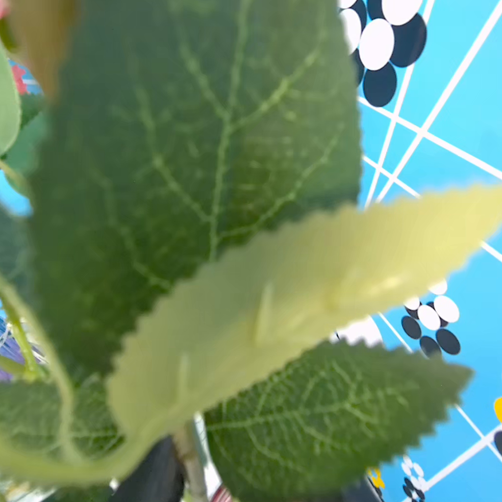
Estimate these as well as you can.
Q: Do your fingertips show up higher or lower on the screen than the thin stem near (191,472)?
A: Higher
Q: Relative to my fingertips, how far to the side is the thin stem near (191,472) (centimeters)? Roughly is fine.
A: Left 1 centimeter
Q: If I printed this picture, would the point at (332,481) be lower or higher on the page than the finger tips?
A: Lower
